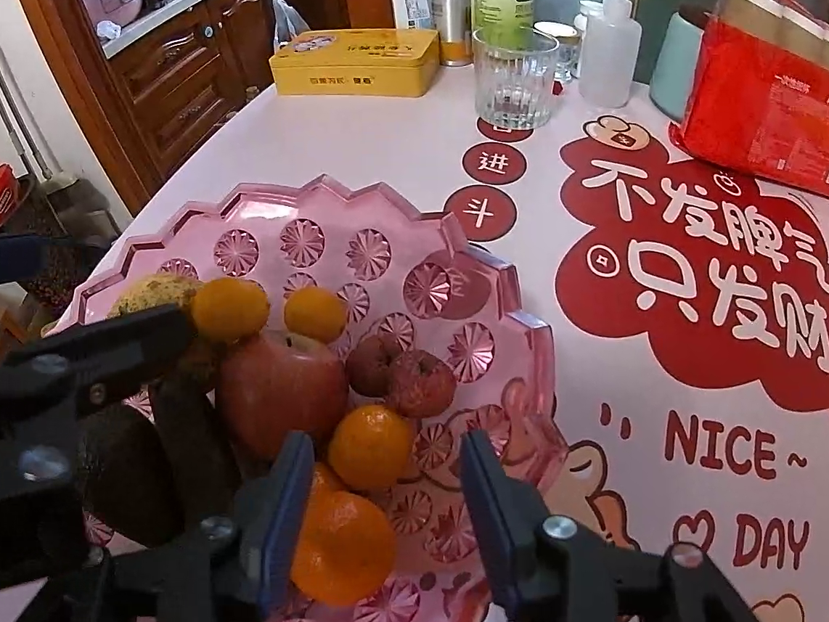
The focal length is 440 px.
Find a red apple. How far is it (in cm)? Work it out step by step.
Location: (281, 382)
Edge pixels: (224, 420), (340, 362)
Size in the image = √((340 - 224)² + (420 - 362)²) = 130 px
True size ≈ 6.2 cm
Depth = focal length · true size / size in the image = 440 · 6.2 / 130 = 21.0 cm
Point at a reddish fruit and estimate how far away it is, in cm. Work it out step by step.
Location: (369, 363)
Edge pixels: (361, 394), (381, 336)
Size in the image = √((381 - 361)² + (394 - 336)²) = 61 px
True size ≈ 3.1 cm
Depth = focal length · true size / size in the image = 440 · 3.1 / 61 = 22.4 cm
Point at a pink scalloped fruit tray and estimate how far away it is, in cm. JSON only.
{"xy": [406, 271], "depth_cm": 24.2}
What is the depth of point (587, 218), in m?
0.314
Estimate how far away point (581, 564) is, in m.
0.068
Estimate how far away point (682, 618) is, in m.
0.051
